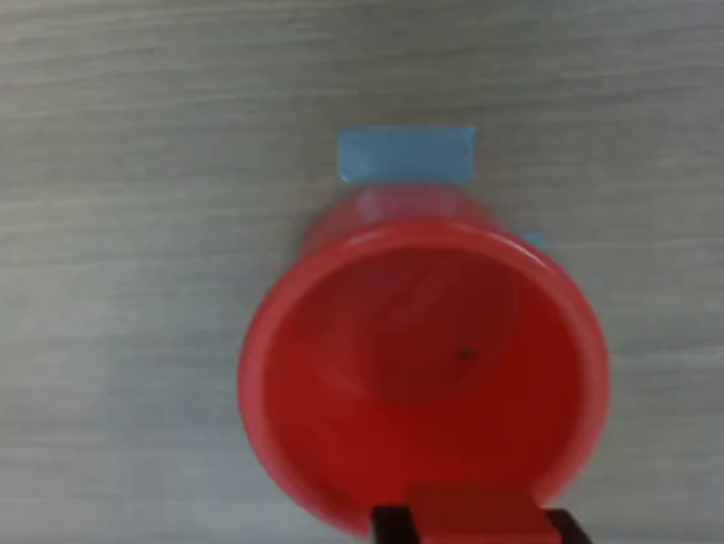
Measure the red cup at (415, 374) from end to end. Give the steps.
Real size ≈ 9.5 cm
Edges: (282, 276), (564, 484)
Size in the image = √((564 - 282)² + (484 - 276)²) = 350 px
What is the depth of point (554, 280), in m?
0.191
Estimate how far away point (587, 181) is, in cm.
25.6
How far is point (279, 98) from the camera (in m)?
0.251
